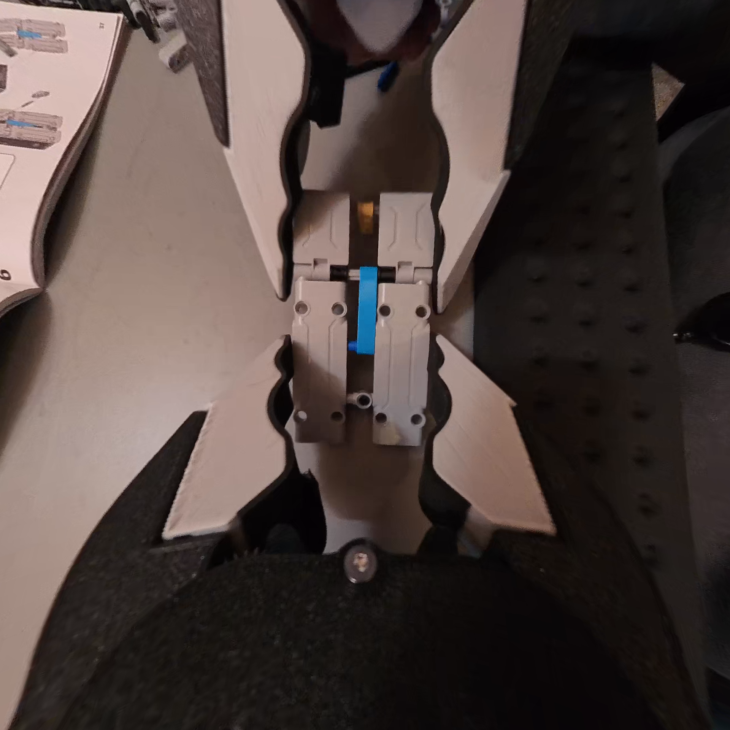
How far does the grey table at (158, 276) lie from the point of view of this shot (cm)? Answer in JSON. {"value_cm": 17.0}
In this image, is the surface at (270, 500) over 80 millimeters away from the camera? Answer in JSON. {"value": false}
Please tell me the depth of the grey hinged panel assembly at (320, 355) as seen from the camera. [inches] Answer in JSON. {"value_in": 5.5}
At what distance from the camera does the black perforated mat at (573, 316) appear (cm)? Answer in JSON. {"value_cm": 15.5}
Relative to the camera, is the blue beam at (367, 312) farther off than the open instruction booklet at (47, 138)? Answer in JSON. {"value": false}
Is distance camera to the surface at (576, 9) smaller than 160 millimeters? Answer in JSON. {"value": true}
